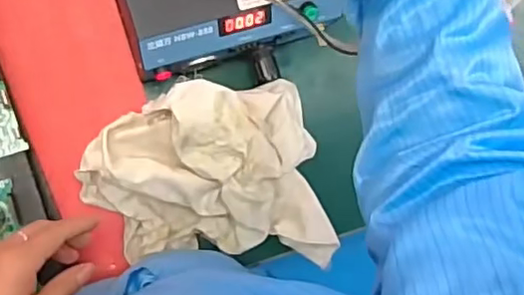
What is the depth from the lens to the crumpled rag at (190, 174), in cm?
59.4
